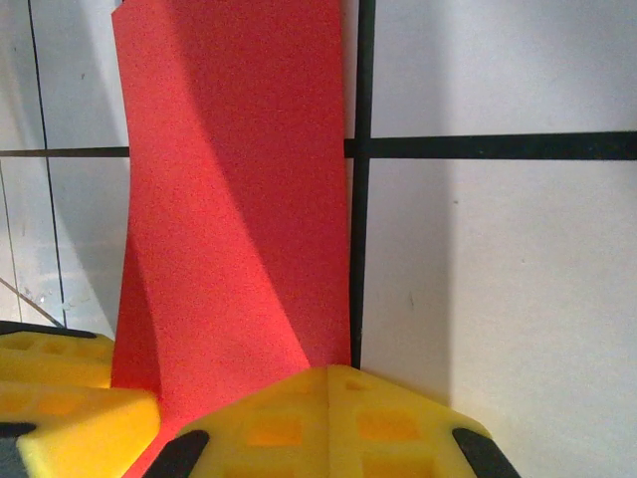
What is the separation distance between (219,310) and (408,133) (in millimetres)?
79

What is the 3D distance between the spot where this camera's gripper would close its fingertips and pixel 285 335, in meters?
0.02

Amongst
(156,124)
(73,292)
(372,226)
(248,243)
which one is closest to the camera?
(372,226)

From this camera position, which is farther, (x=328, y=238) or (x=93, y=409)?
(x=93, y=409)

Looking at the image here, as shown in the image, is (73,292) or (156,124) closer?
(156,124)

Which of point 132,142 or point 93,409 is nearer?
point 93,409

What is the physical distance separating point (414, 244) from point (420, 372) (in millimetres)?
26

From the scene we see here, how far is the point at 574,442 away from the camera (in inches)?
2.47

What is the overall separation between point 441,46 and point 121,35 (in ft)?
0.38

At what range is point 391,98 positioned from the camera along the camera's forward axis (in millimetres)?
75

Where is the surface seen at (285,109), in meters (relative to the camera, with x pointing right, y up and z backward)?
(-0.008, 0.031, -0.092)

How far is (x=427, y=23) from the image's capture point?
0.225 ft

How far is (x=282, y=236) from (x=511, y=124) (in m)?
0.06

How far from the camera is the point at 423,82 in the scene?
0.07m

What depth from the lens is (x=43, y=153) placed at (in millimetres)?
209

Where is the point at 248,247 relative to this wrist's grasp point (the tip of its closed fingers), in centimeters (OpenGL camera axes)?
(-2.1, 3.3, -1.5)

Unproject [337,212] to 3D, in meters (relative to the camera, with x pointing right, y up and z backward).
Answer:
(0.004, 0.007, -0.087)

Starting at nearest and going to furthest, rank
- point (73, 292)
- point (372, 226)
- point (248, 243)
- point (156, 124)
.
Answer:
point (372, 226)
point (248, 243)
point (156, 124)
point (73, 292)

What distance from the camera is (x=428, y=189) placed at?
0.07 meters

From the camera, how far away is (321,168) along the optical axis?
8.8cm

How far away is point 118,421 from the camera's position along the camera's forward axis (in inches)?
4.75

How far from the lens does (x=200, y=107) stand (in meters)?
0.11

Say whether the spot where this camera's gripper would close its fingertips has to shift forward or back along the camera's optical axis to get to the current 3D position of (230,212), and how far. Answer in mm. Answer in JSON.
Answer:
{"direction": "forward", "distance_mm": 18}

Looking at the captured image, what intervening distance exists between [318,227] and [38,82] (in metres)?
0.20

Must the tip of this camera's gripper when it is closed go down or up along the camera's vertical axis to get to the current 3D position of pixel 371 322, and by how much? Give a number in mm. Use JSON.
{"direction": "up", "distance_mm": 17}

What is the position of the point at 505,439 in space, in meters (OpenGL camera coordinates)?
(0.034, -0.035, -0.070)

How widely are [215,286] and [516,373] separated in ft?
0.28
